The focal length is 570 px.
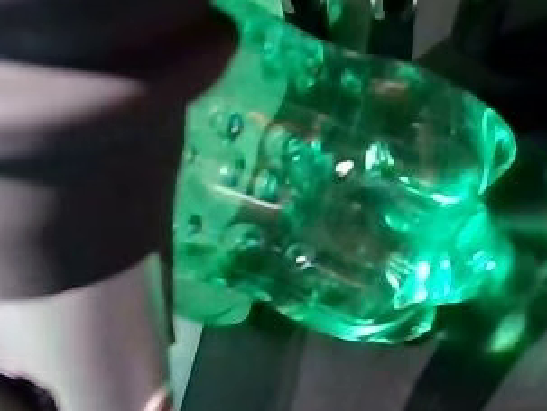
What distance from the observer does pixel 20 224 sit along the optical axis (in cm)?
5.9

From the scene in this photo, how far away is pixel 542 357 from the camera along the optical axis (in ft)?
0.394

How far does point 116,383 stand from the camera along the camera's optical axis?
0.246ft

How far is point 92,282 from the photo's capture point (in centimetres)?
6.7

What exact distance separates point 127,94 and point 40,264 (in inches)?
0.86

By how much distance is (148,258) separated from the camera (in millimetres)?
71

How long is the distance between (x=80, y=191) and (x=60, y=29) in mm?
17

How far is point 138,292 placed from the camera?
2.82 inches

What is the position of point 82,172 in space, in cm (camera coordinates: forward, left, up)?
(5.8, 1.9, 0.3)

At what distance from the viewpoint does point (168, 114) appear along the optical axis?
0.060 m

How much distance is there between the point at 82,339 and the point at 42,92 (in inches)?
1.26

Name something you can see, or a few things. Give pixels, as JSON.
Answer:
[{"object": "green bottle", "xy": [343, 190]}]

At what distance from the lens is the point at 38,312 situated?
2.63 inches

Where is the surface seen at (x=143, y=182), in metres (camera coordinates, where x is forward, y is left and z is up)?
(0.064, 0.014, 0.003)
